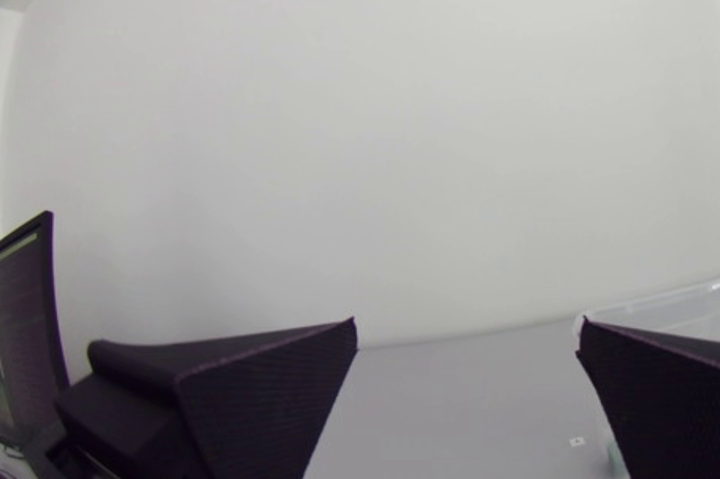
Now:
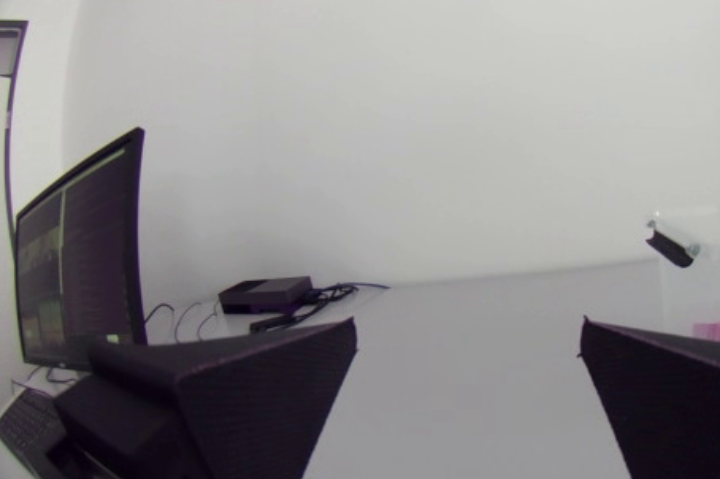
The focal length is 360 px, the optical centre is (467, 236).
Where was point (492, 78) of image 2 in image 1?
[413, 131]
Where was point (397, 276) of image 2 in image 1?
hidden
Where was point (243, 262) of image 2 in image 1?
[171, 323]
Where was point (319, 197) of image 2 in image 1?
[239, 260]
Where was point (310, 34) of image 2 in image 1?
[224, 79]
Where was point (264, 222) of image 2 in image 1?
[187, 284]
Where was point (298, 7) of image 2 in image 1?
[214, 47]
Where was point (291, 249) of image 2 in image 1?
[215, 313]
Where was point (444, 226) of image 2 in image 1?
[368, 291]
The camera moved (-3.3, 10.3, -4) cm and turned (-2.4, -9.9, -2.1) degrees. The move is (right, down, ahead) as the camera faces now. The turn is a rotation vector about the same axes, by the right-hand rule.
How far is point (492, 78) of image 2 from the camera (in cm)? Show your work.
Same point in image 1: (413, 131)
Lens distortion: too large to triangulate
Estimated depth ≈ 72.0 cm
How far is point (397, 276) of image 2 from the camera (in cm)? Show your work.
Same point in image 1: hidden, so can't triangulate
Estimated depth ≈ 84.2 cm
